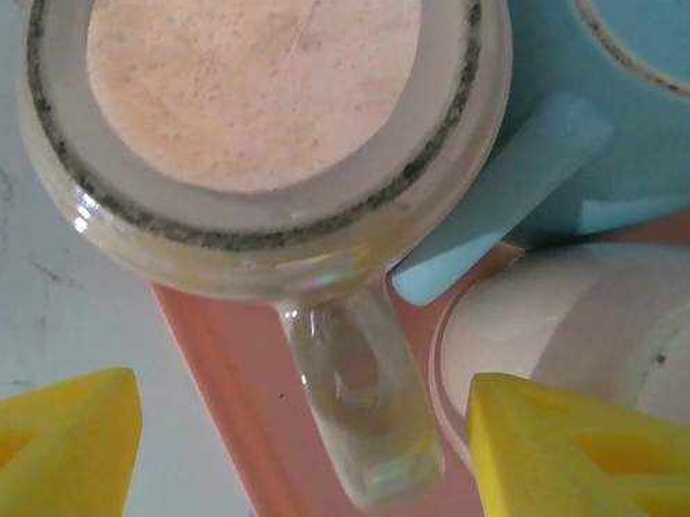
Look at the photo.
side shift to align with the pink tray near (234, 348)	Left by 0.024 meters
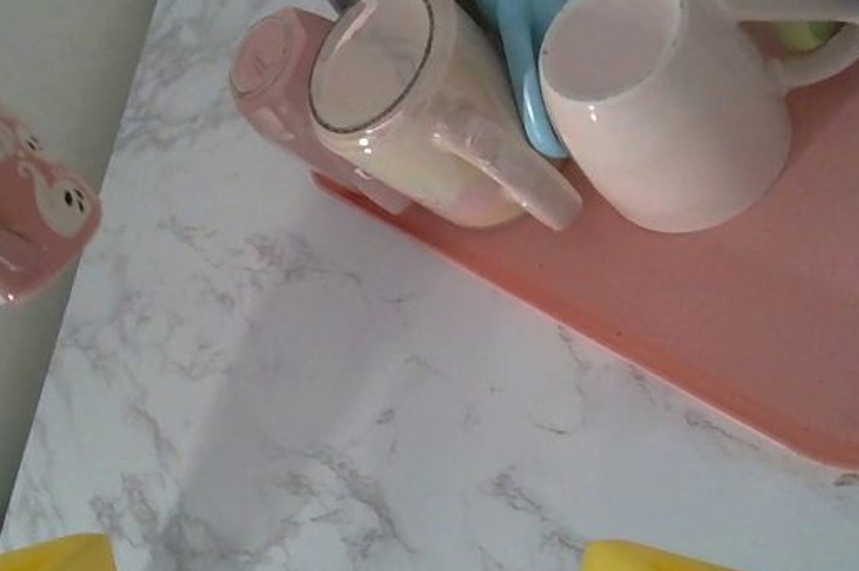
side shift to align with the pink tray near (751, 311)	Right by 0.168 meters
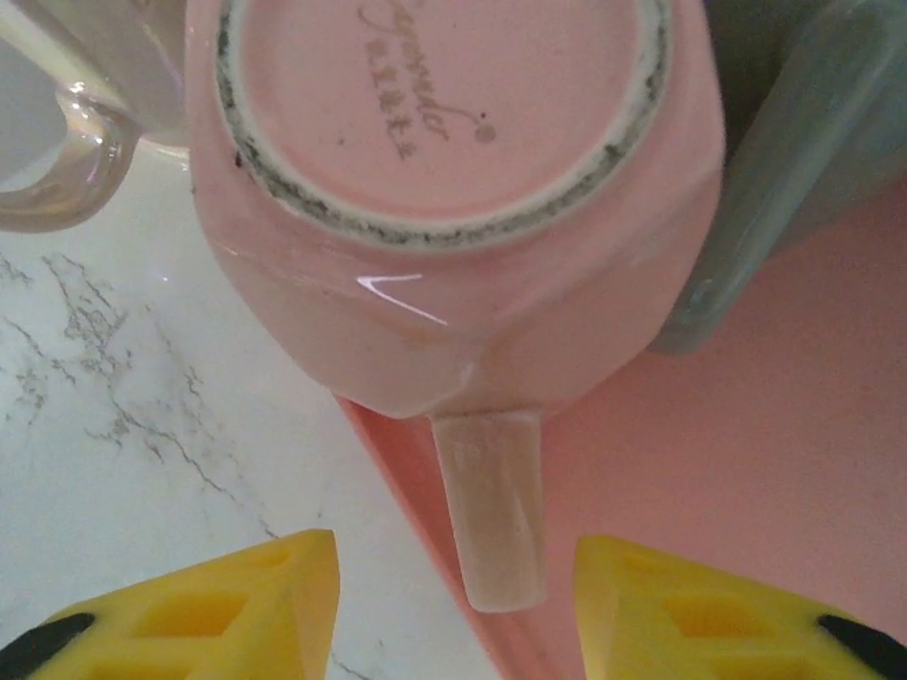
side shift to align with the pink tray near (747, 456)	Right by 0.081 meters
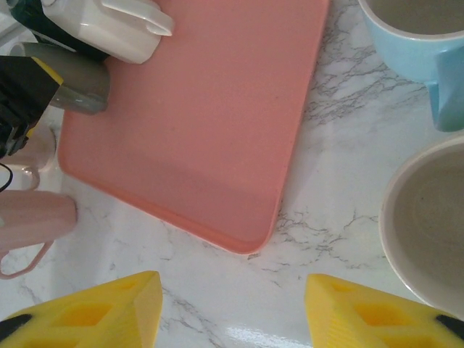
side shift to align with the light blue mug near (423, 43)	Right by 0.086 meters
